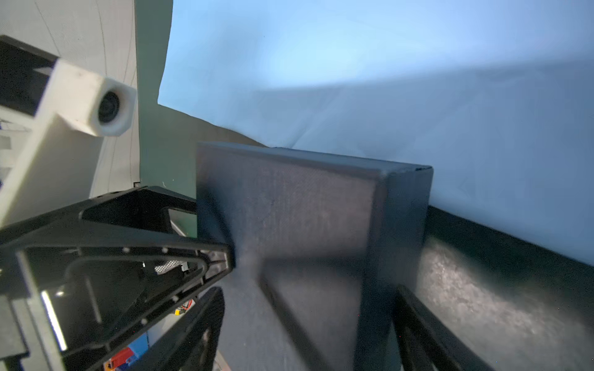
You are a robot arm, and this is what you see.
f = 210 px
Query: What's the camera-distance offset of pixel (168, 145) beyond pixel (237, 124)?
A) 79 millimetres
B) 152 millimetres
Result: B) 152 millimetres
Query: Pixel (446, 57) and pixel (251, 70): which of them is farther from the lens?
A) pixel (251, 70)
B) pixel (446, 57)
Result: A) pixel (251, 70)
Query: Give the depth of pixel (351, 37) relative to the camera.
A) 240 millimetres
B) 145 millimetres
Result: B) 145 millimetres
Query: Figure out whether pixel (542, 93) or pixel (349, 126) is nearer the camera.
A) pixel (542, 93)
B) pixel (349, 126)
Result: A) pixel (542, 93)
